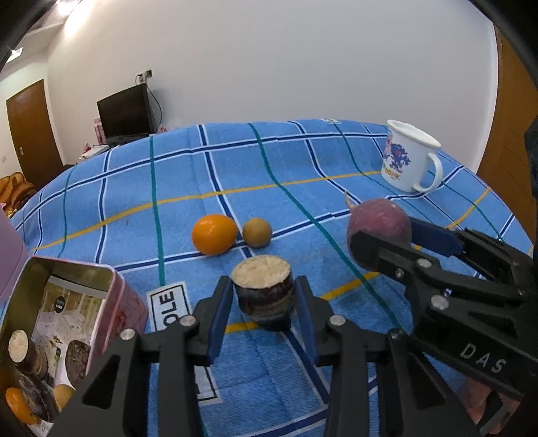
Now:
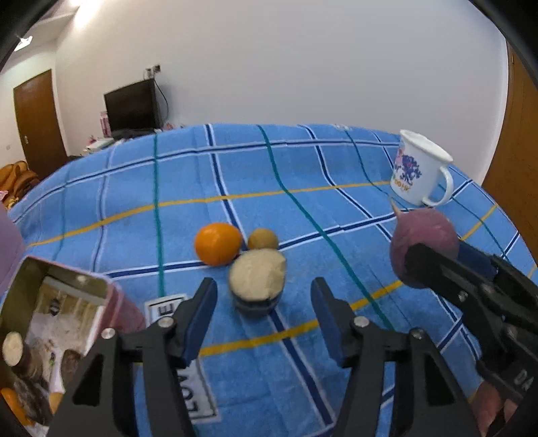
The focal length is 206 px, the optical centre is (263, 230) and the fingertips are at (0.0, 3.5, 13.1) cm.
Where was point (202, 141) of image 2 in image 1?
[196, 140]
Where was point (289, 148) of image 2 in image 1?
[280, 143]
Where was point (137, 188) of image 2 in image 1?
[135, 188]
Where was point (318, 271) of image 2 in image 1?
[311, 257]
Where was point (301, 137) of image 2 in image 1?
[291, 132]
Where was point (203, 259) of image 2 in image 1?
[200, 249]
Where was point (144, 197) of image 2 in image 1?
[141, 197]
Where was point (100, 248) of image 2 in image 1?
[102, 246]
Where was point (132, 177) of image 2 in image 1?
[130, 178]
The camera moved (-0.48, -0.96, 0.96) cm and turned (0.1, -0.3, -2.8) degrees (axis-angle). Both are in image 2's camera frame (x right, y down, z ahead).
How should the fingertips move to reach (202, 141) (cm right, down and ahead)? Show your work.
In image 1: (196, 140)
Lens distortion: too large to triangulate
Depth ≈ 25.5 cm
Right of the camera ≈ -8.3 cm
Down from the camera ≈ -12.2 cm
Offset = (right, down, depth) − fingertips = (-8.3, -12.2, 25.5) − (0.0, 3.5, 13.1) = (-8.3, -15.7, 12.4) cm
Between the fingers? no
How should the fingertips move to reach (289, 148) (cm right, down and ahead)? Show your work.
In image 1: (280, 143)
Lens distortion: small
With the camera's turn undone = (280, 143) rotated by (-0.1, 0.3, 2.8) degrees = (285, 144)
Disparity in x = 285 − 289 = -4 px, too small to triangulate
Depth ≈ 27.6 cm
Right of the camera ≈ 3.7 cm
Down from the camera ≈ -11.7 cm
Offset = (right, down, depth) − fingertips = (3.7, -11.7, 27.6) − (0.0, 3.5, 13.1) = (3.7, -15.2, 14.5) cm
Between the fingers? no
